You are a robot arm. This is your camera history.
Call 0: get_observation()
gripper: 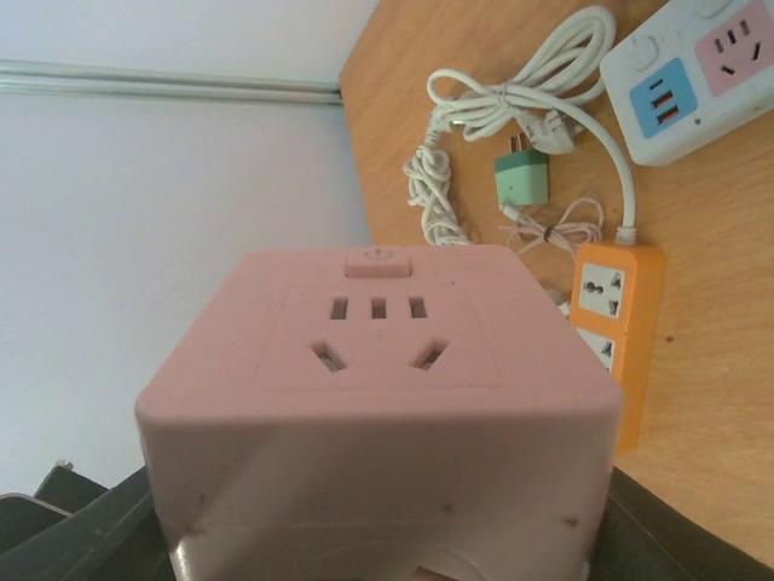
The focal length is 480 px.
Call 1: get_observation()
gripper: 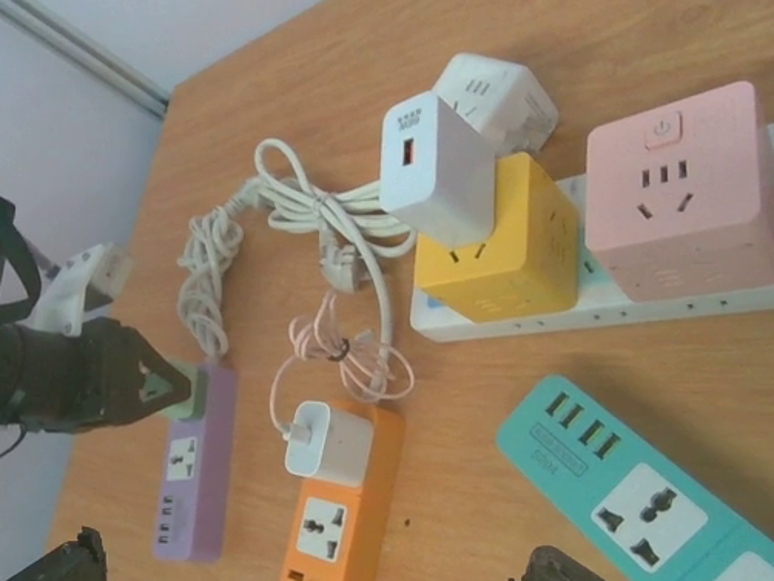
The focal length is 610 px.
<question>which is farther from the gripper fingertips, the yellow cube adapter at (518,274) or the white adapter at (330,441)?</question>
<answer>white adapter</answer>
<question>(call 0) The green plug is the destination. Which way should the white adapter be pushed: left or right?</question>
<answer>left</answer>
